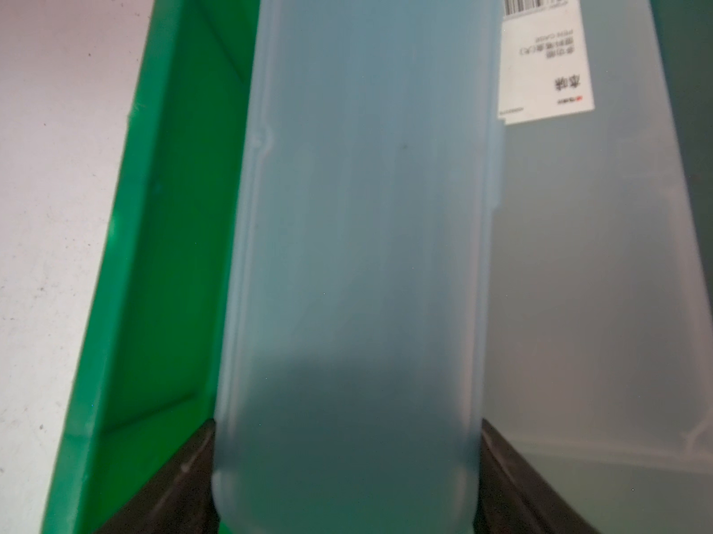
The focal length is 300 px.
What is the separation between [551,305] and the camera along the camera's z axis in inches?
4.19

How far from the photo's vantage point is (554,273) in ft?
0.357

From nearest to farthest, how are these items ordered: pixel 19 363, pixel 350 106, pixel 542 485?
pixel 542 485 → pixel 350 106 → pixel 19 363

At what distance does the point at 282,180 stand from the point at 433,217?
5.3 cm

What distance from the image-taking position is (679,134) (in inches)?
4.20

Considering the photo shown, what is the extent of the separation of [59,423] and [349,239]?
174mm

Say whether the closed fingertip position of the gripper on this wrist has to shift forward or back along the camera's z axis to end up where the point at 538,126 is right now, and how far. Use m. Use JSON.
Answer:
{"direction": "forward", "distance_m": 0.019}

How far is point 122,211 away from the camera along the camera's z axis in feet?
0.327

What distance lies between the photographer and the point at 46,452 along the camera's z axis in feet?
0.481

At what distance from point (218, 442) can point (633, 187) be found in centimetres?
16.2

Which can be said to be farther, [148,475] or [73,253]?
[73,253]

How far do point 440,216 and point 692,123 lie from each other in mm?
93

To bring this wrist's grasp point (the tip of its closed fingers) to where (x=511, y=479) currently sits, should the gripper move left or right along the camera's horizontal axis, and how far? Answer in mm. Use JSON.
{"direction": "right", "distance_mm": 37}

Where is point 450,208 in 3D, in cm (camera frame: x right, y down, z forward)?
(3.1, -1.8, 9.9)

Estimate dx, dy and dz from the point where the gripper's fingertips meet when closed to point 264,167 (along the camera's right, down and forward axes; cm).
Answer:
(-3.2, -8.3, 0.8)

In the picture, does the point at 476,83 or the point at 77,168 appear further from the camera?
the point at 77,168

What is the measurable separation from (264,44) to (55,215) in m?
0.155

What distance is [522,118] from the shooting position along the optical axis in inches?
4.53

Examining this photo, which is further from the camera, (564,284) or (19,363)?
(19,363)

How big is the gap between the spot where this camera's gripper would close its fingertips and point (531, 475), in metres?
0.048

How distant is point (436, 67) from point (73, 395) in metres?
0.153

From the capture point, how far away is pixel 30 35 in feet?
0.605

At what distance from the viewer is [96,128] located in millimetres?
174

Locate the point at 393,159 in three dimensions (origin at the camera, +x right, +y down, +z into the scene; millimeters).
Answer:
(12, -34, 101)

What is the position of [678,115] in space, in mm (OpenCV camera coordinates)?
(115, -50, 107)

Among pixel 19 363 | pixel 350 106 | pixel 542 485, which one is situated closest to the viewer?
pixel 542 485

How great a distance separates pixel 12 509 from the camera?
0.468 feet
